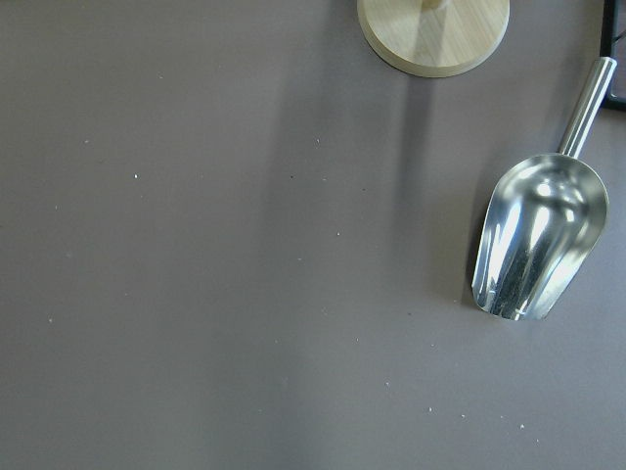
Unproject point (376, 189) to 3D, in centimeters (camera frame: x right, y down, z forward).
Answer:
(5.9, -4.2, 43.0)

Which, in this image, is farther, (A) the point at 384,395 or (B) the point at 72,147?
(B) the point at 72,147

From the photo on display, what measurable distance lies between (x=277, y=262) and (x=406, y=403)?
0.560 ft

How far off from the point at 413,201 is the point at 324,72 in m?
0.15

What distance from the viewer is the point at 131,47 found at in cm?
45.5

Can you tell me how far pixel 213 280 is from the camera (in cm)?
41.9

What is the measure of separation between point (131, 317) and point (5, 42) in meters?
0.31

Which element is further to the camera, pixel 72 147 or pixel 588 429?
pixel 72 147

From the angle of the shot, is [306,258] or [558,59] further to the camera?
[558,59]

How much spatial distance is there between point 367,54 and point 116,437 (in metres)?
0.43

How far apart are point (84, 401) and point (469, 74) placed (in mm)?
475

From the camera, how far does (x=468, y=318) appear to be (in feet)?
1.35

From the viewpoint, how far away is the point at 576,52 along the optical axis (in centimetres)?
45.0

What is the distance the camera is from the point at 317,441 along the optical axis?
0.40 m

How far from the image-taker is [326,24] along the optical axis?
0.46m

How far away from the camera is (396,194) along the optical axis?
1.409 feet

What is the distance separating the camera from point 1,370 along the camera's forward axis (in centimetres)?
40.8

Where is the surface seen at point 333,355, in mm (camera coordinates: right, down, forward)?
(17, 110, 407)

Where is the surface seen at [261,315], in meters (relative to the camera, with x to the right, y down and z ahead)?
(-0.048, 0.075, 0.413)

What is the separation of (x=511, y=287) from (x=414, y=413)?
5.52 inches

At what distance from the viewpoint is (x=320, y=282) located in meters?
0.42
